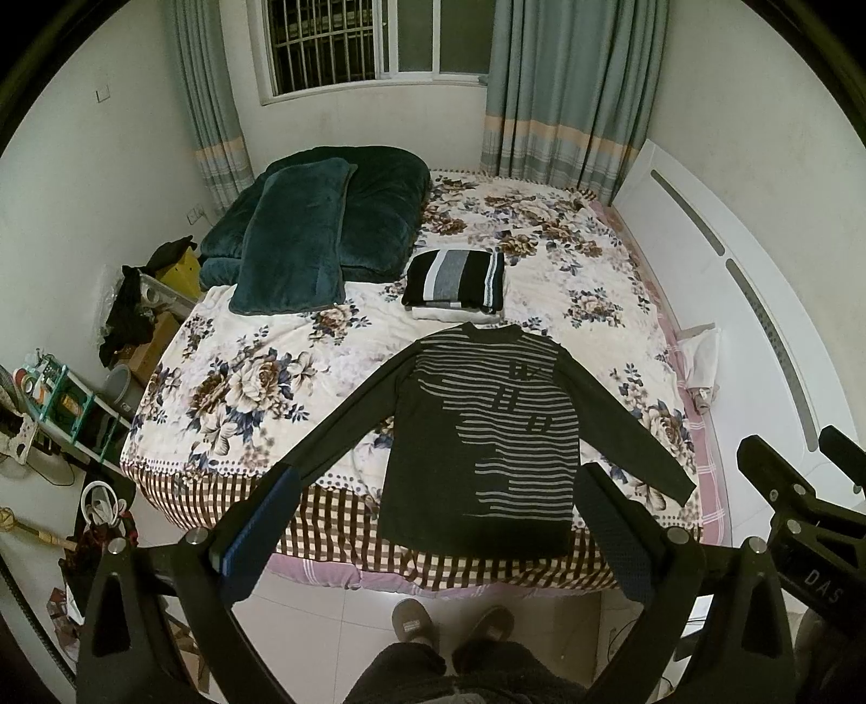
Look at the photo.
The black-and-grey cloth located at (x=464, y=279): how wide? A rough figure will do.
279 millimeters

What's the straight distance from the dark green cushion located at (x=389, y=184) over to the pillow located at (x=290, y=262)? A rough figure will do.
478 millimeters

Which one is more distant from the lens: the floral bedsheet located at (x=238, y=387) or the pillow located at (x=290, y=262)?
the pillow

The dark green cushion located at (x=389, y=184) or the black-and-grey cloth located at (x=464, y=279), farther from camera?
the dark green cushion

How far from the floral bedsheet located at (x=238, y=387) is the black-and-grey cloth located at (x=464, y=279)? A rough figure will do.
698 millimeters

